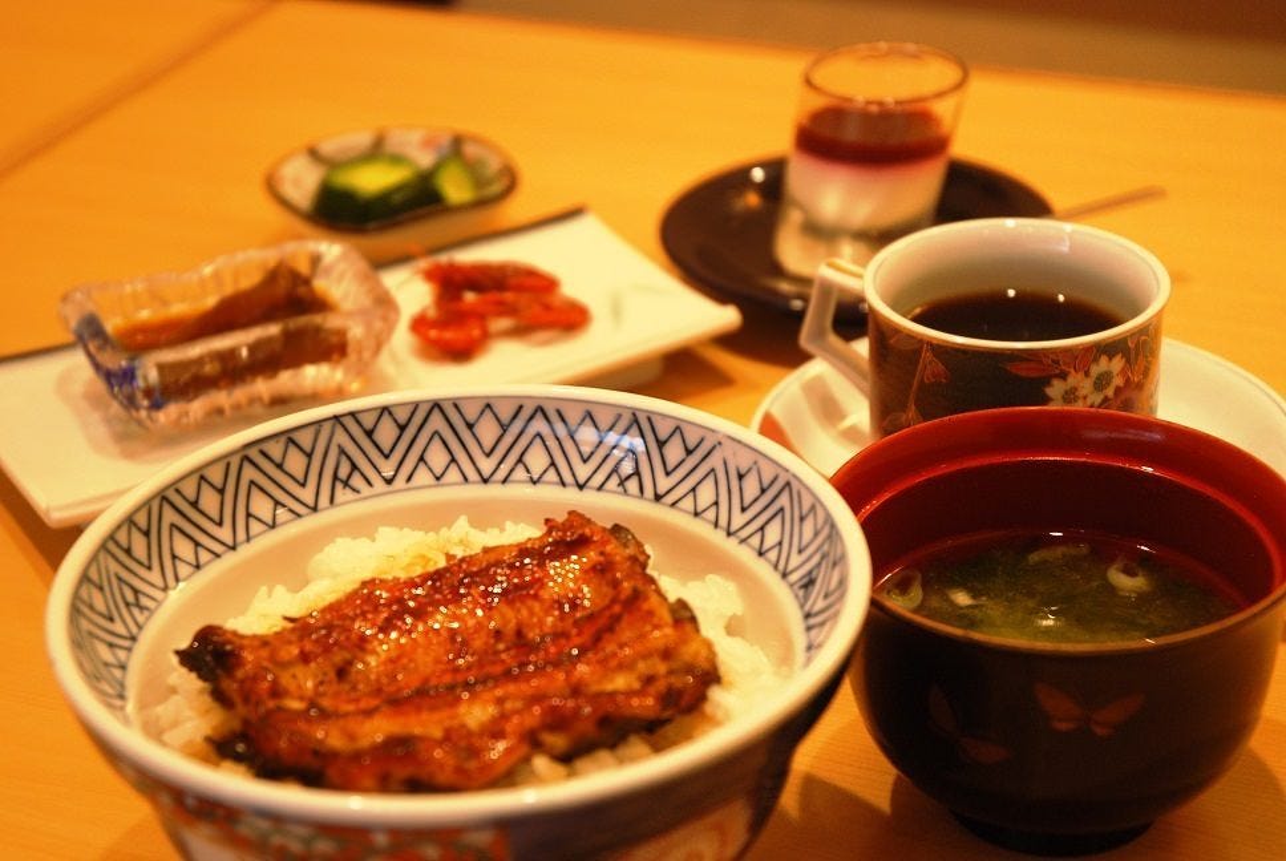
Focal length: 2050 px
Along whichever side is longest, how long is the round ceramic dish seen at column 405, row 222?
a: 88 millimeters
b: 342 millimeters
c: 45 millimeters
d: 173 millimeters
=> a
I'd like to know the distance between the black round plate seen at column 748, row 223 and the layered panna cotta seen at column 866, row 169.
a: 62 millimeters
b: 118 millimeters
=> a
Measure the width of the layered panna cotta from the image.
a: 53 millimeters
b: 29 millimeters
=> a
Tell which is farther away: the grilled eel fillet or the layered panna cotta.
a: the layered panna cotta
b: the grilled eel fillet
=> a
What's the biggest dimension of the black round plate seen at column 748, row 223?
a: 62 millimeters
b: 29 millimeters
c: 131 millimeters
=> c
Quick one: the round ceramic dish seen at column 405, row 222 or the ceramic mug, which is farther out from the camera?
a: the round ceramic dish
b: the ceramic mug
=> a
